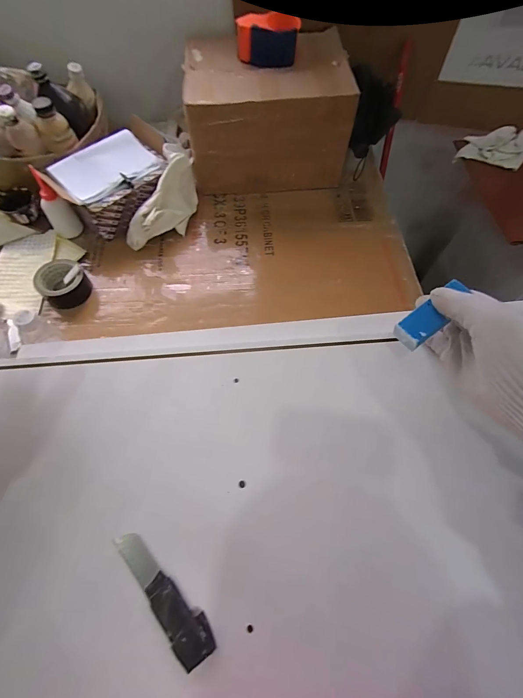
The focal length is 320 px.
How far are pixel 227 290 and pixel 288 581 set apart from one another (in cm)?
58.5

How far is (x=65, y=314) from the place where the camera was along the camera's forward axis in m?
0.699

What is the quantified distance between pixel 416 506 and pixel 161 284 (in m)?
0.660

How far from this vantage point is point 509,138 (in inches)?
33.64

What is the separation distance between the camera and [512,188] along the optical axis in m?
1.000

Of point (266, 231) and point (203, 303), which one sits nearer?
point (203, 303)

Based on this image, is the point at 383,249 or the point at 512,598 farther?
the point at 383,249

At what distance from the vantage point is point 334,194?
2.832 feet

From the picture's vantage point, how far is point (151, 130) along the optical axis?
0.741m

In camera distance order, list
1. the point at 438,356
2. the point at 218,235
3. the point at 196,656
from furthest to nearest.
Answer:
the point at 218,235 > the point at 438,356 > the point at 196,656

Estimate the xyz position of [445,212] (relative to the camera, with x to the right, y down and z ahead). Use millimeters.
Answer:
(718, -533, 1248)

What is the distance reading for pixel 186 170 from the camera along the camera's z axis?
75.7cm

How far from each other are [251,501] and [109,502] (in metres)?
0.119

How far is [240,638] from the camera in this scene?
224 millimetres

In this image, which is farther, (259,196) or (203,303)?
(259,196)

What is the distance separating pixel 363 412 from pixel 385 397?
28 mm

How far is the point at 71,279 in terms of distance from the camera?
67.6cm

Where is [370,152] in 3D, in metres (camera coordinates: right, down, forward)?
(0.308, -0.556, 0.903)

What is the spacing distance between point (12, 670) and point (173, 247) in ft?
2.403

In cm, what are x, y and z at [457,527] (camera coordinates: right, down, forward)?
(15.7, 14.4, 25.7)

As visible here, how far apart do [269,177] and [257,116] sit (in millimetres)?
159

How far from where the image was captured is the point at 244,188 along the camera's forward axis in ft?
2.803

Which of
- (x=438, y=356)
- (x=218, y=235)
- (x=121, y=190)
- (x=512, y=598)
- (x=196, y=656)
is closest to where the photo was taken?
(x=196, y=656)
